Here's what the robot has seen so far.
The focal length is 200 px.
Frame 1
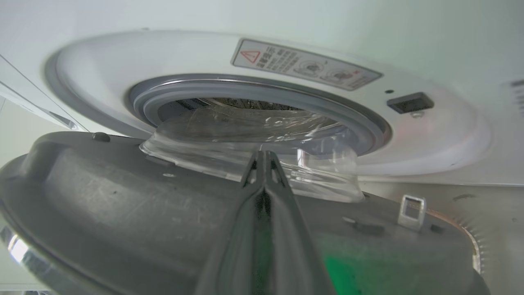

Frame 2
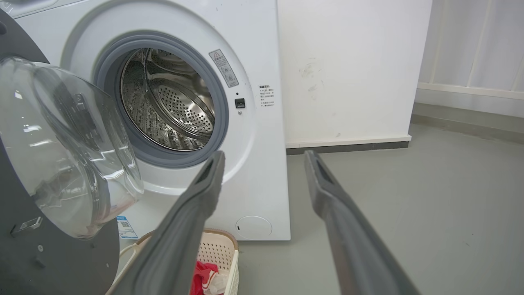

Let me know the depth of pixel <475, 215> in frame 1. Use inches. 16.5
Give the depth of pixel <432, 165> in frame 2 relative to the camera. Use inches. 36.6
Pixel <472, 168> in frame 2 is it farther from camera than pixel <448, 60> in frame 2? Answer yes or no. no
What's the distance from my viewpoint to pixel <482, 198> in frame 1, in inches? 16.3
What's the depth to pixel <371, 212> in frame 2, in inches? 29.2
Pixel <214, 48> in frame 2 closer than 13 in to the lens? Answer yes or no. no
